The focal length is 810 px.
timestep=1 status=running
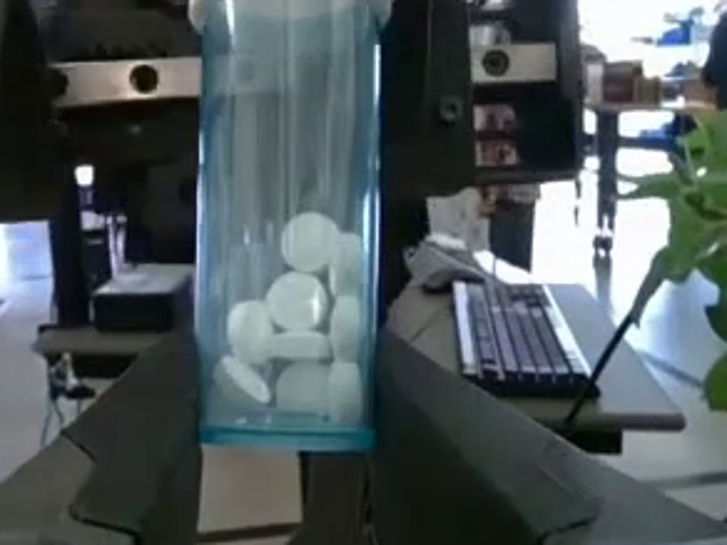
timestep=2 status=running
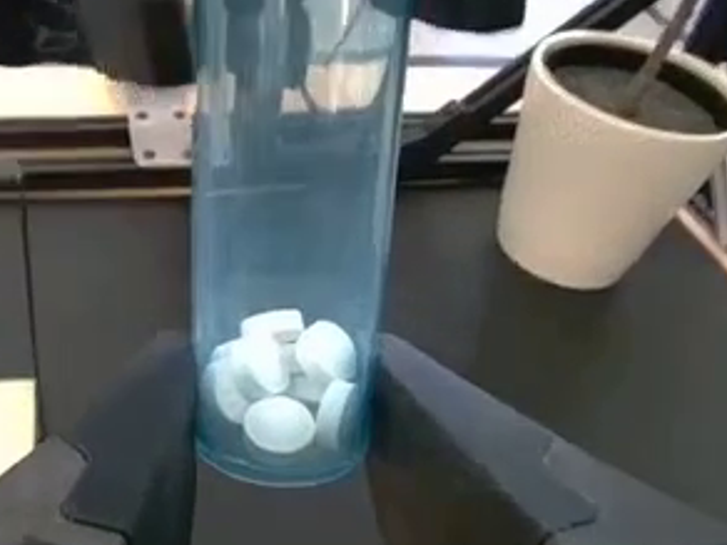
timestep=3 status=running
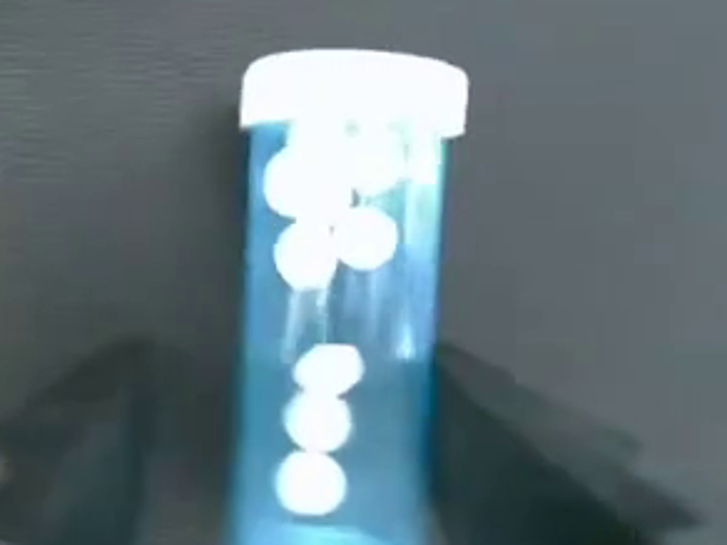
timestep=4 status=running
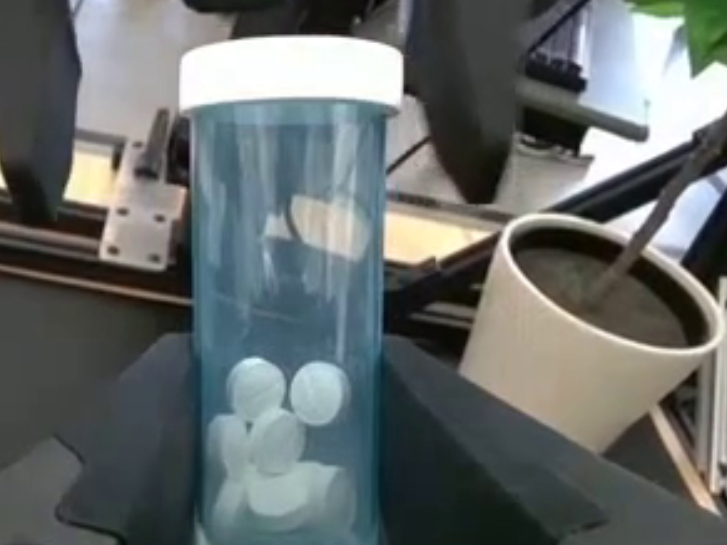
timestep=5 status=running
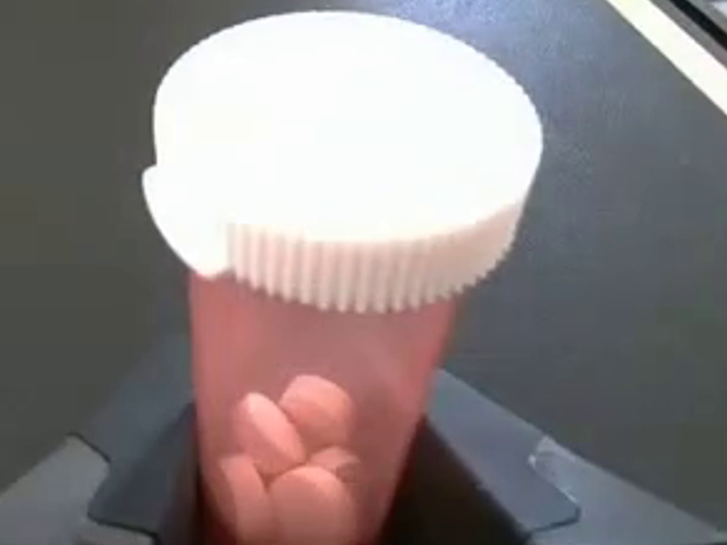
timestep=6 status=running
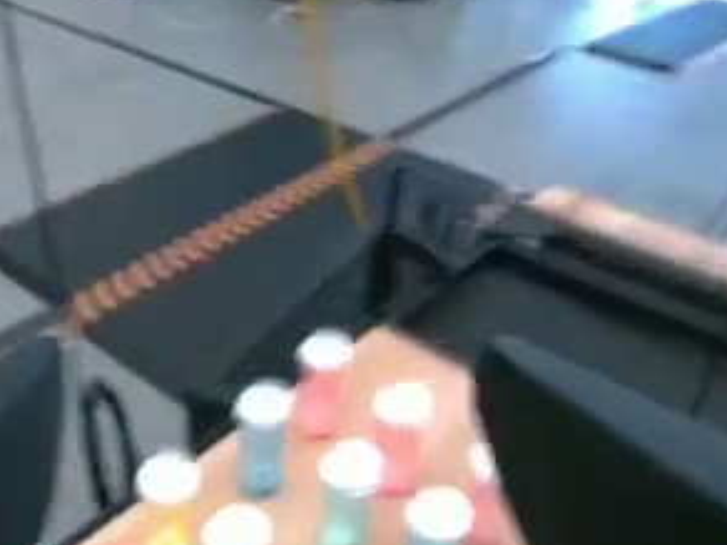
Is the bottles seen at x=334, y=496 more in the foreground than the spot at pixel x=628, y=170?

Yes

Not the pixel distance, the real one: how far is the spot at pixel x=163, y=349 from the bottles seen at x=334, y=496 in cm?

Approx. 157.7cm

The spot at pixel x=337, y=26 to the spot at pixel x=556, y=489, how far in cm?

Approx. 432.8cm

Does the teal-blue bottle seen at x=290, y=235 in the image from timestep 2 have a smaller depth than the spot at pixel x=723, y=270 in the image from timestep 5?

Yes

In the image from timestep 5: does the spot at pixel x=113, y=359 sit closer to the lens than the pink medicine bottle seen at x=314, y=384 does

No

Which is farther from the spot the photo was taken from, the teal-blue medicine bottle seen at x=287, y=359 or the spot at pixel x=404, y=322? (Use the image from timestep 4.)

The spot at pixel x=404, y=322

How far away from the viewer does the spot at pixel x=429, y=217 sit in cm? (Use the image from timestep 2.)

Approx. 63.2cm

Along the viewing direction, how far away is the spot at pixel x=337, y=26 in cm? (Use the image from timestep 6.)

Approx. 421.5cm

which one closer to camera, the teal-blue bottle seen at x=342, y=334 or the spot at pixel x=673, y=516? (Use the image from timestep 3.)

The spot at pixel x=673, y=516

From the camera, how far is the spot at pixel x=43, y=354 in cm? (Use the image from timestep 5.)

Approx. 10.1cm

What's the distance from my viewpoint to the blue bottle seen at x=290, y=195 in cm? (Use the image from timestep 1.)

Approx. 9.7cm

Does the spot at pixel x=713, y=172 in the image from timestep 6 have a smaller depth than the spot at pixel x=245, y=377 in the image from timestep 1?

No

